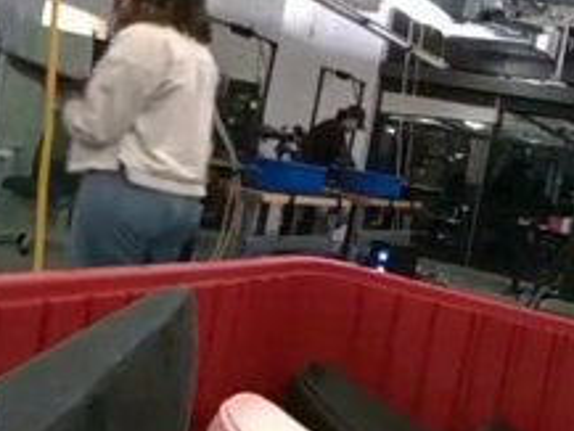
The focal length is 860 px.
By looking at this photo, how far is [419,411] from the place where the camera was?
668mm

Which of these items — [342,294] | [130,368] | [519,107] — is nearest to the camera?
[130,368]

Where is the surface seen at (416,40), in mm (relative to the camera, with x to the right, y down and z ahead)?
(938, -1253, 6022)

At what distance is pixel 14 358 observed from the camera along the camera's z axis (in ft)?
1.37

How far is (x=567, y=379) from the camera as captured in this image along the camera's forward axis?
2.035 ft

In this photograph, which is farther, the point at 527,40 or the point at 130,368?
the point at 527,40

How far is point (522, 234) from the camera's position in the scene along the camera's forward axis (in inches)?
227.86

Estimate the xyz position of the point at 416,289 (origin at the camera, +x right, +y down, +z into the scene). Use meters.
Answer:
(0.104, 0.058, 0.678)

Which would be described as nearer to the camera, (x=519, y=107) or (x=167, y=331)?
(x=167, y=331)

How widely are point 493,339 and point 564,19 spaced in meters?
5.63

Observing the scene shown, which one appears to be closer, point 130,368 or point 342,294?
point 130,368

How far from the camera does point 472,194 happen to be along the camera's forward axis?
5.89 meters

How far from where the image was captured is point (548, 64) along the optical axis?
19.015ft

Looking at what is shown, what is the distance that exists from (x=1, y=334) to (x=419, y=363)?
35.6cm

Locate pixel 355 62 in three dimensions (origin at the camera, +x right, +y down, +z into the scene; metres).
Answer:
(0.503, -1.098, 6.052)

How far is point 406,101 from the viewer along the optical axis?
603.4 centimetres

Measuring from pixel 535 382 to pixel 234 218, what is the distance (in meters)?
4.54

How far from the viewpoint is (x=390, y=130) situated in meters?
6.05

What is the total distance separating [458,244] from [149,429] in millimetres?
5949

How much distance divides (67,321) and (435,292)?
0.32 meters

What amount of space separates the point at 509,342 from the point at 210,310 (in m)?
0.23

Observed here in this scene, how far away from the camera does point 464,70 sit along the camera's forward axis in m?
5.94

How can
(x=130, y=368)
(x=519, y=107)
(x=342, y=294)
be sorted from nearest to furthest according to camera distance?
(x=130, y=368), (x=342, y=294), (x=519, y=107)
